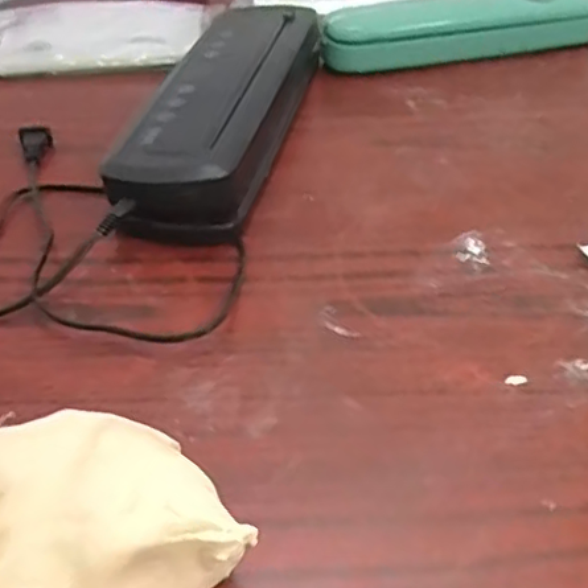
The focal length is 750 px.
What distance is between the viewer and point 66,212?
58.1 centimetres

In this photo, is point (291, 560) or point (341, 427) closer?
point (291, 560)

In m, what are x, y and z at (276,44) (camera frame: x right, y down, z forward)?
(-0.015, -0.225, 0.668)

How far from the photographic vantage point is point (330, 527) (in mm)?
392

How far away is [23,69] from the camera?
0.737m

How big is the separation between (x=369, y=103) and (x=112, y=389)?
40.4cm

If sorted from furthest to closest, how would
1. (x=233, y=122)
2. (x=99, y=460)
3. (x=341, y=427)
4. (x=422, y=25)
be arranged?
(x=422, y=25) → (x=233, y=122) → (x=341, y=427) → (x=99, y=460)

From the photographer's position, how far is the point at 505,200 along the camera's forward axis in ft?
1.958

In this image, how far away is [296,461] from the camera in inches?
16.74

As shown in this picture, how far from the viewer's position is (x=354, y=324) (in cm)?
49.6

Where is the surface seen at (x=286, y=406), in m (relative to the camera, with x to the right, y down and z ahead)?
(-0.005, 0.067, 0.450)

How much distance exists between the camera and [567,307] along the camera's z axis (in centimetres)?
51.6

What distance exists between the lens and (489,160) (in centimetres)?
63.3

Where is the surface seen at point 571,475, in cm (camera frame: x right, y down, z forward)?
(15.2, 9.9, 41.7)

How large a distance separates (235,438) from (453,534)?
0.130 meters

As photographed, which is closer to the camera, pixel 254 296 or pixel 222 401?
pixel 222 401

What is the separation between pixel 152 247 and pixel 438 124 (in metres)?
0.296

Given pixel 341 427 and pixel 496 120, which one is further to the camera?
pixel 496 120

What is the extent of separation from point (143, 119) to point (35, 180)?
0.355ft

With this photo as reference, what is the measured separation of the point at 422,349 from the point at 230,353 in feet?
0.403

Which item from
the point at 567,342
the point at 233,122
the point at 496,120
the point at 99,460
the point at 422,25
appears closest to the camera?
the point at 99,460

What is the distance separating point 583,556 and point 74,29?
27.34 inches

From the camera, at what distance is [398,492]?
0.407 metres
